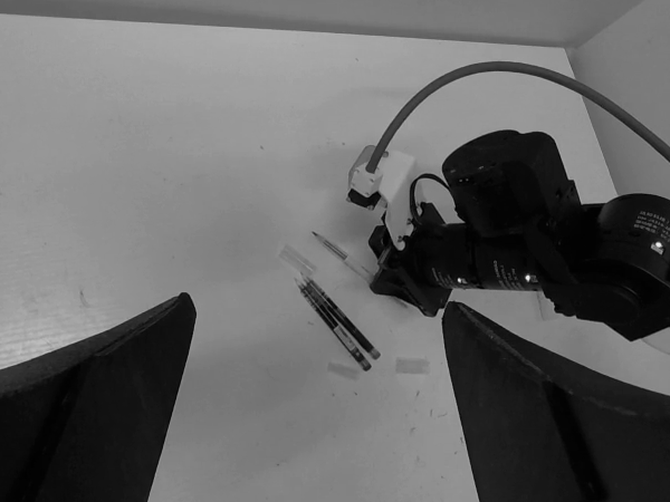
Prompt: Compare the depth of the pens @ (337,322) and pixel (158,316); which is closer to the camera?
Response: pixel (158,316)

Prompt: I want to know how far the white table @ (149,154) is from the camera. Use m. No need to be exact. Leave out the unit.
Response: 0.42

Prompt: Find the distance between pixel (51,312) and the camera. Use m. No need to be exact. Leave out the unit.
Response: 0.36

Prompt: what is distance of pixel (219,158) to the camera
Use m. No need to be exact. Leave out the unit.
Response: 0.45

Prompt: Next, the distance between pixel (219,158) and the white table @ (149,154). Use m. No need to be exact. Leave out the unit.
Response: 0.07

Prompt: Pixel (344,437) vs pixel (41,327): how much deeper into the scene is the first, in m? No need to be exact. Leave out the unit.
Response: 0.09

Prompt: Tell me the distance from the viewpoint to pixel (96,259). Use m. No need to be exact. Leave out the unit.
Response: 0.38

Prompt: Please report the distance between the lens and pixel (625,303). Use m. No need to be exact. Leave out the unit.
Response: 0.26

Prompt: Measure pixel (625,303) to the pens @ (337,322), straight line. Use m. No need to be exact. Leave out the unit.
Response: 0.27

